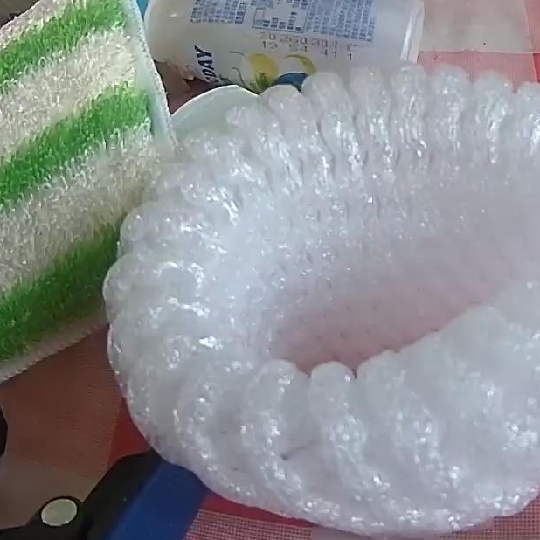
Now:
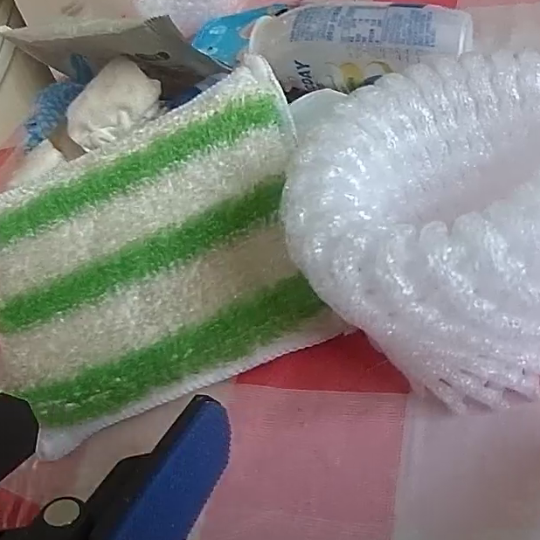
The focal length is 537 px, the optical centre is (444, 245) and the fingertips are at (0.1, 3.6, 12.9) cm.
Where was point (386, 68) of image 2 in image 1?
[308, 65]
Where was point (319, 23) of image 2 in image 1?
out of view
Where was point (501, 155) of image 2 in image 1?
[452, 231]
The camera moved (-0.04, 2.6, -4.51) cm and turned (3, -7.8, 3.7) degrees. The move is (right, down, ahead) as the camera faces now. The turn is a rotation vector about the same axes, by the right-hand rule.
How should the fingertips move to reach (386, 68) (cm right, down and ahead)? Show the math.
In image 1: (308, 65)
Lens distortion: large, but it has little effect on this depth
Corrected for the turn = (308, 65) rotated by (-3, 7.8, -3.7) degrees = (375, 106)
Disparity in y = 106 - 68 = 38 px
Pixels from centre = 106 - 245 = -139 px
Depth = (focal length × move down - pixels from centre × move ahead) / disparity = (537 × 2.6 - (-139) × (-4.51)) / 38 = (1396.2 - 626.89) / 38 = 769.31 / 38 = 20.2 cm
Right of the camera ≈ -2.3 cm
Down from the camera ≈ -7.0 cm
Offset = (right, down, depth) - fingertips = (-2.3, -7.0, 20.2) - (0.1, 3.6, 12.9) = (-2.4, -10.6, 7.3) cm
Between the fingers? no
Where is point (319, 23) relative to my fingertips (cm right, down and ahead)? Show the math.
In image 1: out of view, so can't triangulate
Depth by eye ≈ 20.6 cm
Right of the camera ≈ -5.2 cm
Down from the camera ≈ -9.3 cm
Offset = (right, down, depth) - fingertips = (-5.2, -9.3, 20.6) - (0.1, 3.6, 12.9) = (-5.3, -12.9, 7.7) cm
Between the fingers? no
